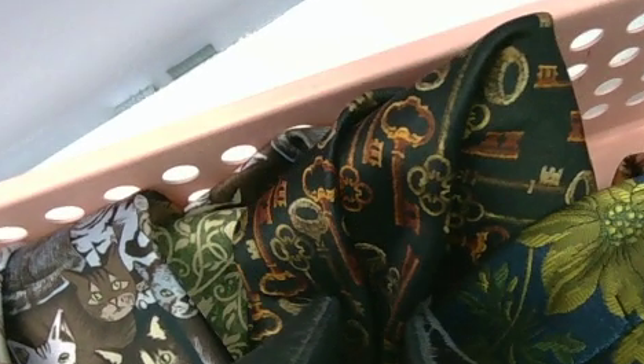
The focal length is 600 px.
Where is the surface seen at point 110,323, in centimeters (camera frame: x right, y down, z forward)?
(-4.6, 3.1, 13.3)

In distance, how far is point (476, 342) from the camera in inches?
4.42

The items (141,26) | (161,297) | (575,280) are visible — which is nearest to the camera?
(575,280)

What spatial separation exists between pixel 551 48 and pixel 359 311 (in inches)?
2.65

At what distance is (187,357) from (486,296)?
0.06 m

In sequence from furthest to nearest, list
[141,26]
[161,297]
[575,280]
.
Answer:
[141,26], [161,297], [575,280]

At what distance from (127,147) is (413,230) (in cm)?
6.7

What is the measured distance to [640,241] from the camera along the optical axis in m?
0.11

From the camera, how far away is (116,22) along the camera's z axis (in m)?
0.22

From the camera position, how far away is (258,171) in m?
0.15

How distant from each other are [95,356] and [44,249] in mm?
31

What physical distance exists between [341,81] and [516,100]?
38 mm

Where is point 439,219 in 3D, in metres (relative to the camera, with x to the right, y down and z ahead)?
(0.023, 0.007, 0.114)

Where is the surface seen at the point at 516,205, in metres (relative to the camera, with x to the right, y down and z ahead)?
(0.040, 0.005, 0.119)

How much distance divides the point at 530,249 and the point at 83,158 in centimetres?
9.9

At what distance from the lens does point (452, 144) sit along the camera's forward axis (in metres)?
0.12

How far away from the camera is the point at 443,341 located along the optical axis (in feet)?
0.35

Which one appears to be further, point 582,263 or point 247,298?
point 247,298

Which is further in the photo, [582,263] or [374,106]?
[374,106]

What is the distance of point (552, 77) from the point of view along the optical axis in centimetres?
12.1

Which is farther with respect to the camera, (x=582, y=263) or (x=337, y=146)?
(x=337, y=146)

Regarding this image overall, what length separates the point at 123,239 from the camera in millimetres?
140

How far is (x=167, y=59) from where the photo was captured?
25.1cm
